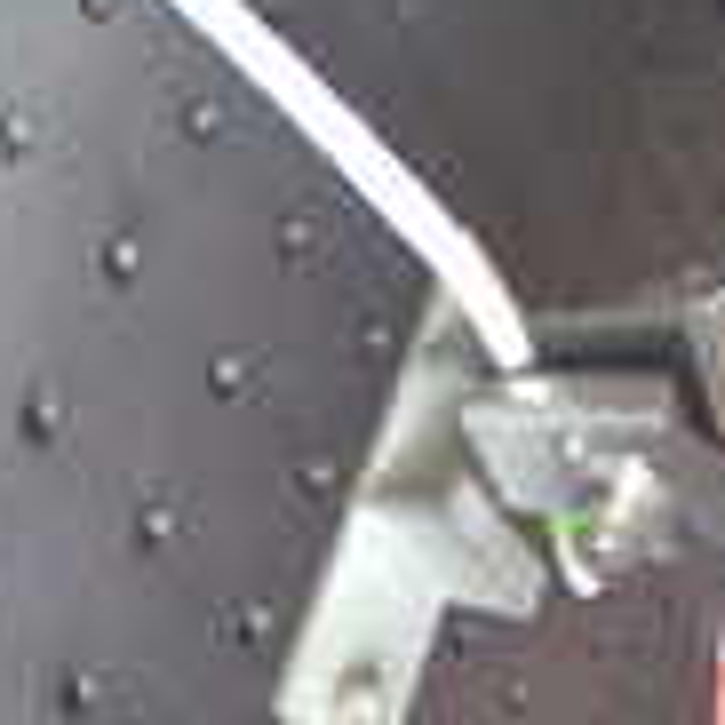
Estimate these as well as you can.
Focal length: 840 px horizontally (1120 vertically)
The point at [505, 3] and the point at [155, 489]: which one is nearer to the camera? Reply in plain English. The nearer to the camera, of the point at [505, 3] and the point at [155, 489], is the point at [155, 489].
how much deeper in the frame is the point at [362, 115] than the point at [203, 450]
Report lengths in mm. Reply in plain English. The extra depth of the point at [362, 115] over the point at [203, 450] is 24 millimetres.
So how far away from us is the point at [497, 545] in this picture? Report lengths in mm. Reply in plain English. In camera coordinates, the point at [497, 545] has a depth of 150 millimetres.
